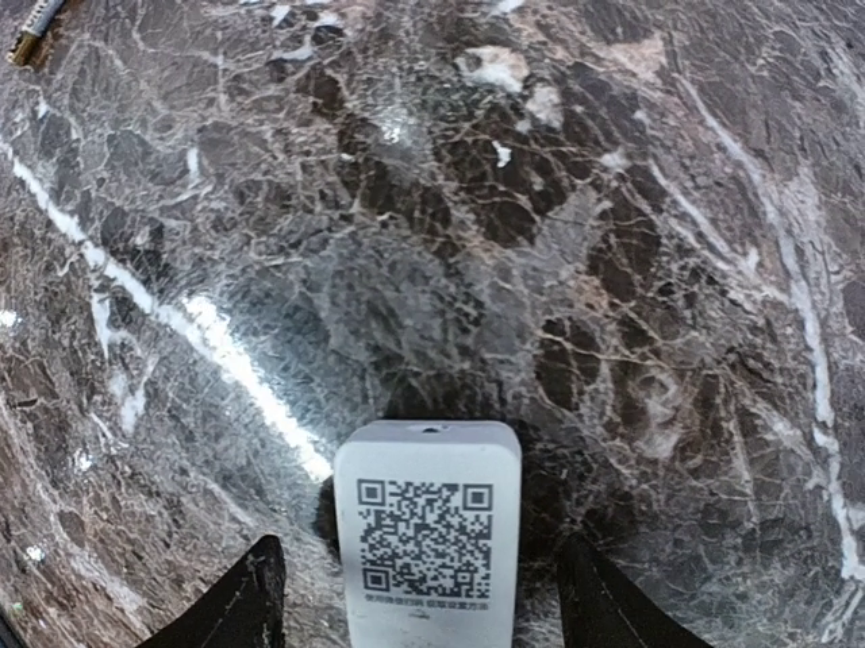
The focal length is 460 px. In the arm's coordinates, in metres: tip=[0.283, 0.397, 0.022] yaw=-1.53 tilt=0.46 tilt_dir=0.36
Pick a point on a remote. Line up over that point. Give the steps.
Remote: at (426, 527)
Going straight down, the gripper lands at: (421, 559)
Error right in the image: about 0.003 m
Error up in the image: about 0.015 m
Image right, in the arm's axes = (cos(yaw), sin(yaw)) = (cos(-1.53), sin(-1.53)) = (0.041, -0.999)
Image up, in the arm's axes = (-sin(yaw), cos(yaw)) = (0.999, 0.041)
Move = error right * image right + error up * image up = 0.003 * (0.041, -0.999) + 0.015 * (0.999, 0.041) = (0.015, -0.002) m
New position = tip + move = (0.283, 0.397) + (0.015, -0.002) = (0.298, 0.395) m
Length of the move = sqrt(0.015^2 + (-0.002)^2) = 0.015 m
Lined up to begin with (within 0.02 m)? 0.015 < 0.02, so yes
